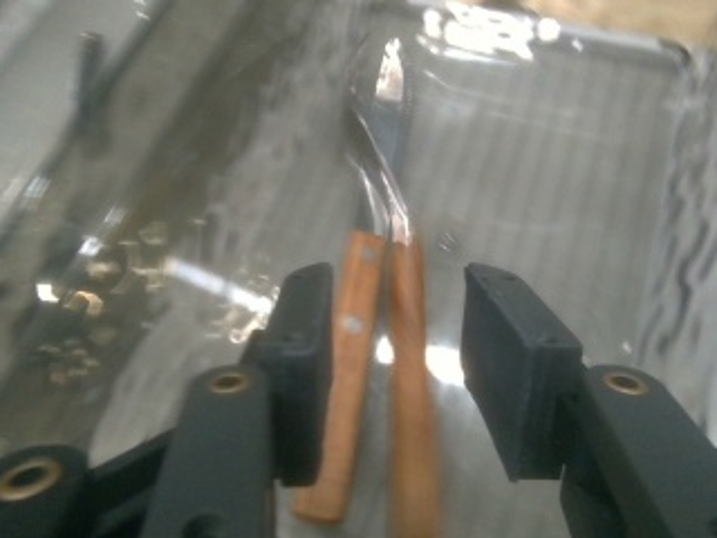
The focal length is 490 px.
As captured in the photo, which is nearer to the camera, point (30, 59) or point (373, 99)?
point (373, 99)

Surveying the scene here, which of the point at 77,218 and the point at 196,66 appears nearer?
the point at 77,218

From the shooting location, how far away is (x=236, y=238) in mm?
199

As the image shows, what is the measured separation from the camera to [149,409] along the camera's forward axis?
17.9 centimetres

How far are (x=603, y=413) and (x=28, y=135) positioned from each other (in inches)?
10.71

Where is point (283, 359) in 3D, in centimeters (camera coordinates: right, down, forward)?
(-1.1, 1.3, 7.1)

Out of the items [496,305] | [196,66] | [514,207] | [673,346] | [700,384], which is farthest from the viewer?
[514,207]

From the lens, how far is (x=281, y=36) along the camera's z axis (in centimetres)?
17.9

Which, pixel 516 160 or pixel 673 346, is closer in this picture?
pixel 673 346

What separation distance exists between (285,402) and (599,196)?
6.80 inches

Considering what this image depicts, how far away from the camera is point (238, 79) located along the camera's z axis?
0.567 ft

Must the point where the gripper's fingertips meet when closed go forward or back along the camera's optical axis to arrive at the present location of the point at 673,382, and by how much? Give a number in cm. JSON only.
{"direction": "forward", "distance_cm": 2.6}

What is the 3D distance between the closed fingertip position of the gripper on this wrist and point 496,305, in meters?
0.032

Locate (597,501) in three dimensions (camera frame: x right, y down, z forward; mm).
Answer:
(31, 30, 63)

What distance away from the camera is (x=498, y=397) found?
0.272ft

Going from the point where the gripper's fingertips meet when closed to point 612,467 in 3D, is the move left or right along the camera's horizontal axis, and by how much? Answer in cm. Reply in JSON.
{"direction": "right", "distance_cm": 2.2}

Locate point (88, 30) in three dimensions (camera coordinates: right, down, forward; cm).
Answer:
(-14.7, -13.0, 26.2)

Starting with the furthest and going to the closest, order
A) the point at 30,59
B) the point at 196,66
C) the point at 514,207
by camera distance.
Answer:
the point at 30,59, the point at 514,207, the point at 196,66

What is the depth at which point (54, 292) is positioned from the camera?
0.461ft

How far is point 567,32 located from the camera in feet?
0.760

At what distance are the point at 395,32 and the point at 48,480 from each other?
0.239 meters

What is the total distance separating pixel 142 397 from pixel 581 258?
0.572 ft

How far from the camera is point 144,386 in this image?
0.597ft

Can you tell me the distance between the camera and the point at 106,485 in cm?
6.1

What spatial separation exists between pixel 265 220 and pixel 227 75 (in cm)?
5.9

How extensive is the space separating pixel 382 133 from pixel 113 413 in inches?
6.15

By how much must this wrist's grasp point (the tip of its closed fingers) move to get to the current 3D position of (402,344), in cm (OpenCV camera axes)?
(0.7, 1.9, 5.7)
